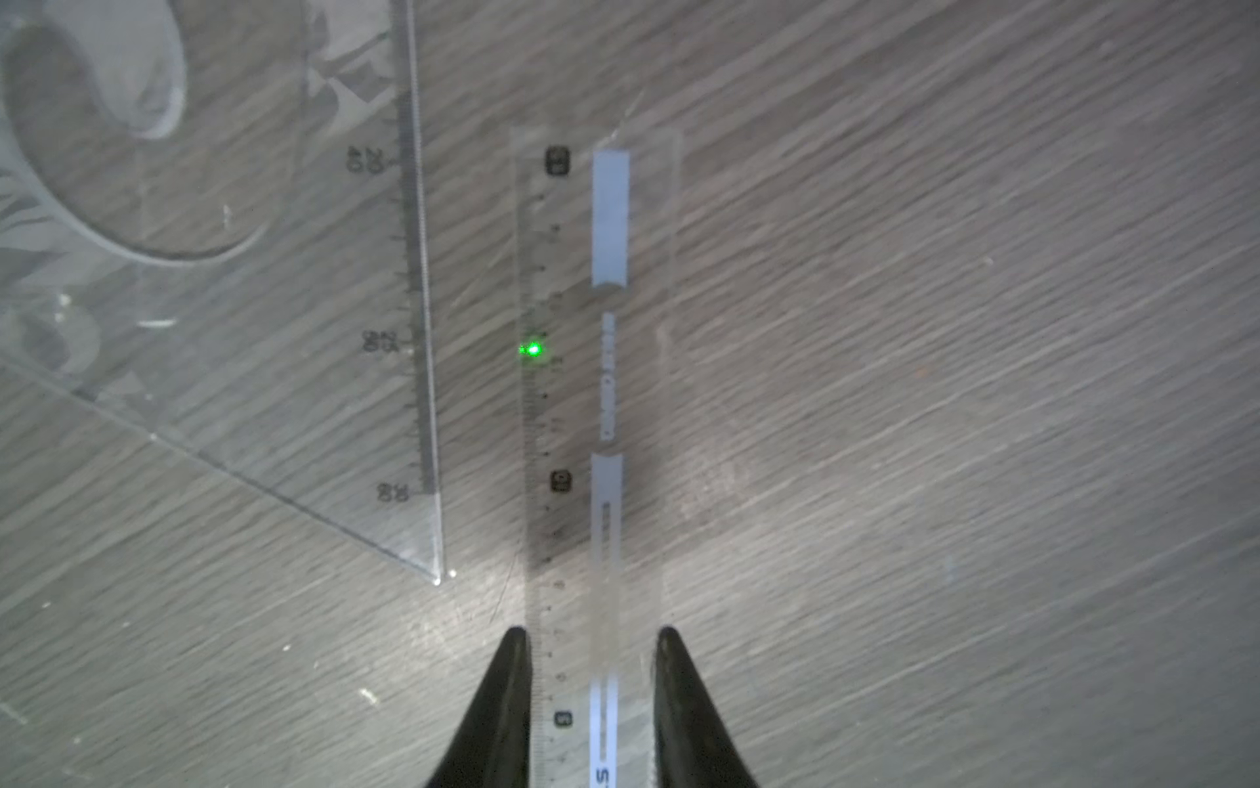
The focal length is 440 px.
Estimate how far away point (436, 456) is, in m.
0.103
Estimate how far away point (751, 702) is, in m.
0.124
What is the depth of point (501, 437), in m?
0.103
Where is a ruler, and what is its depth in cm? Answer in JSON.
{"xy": [592, 182], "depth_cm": 9.0}
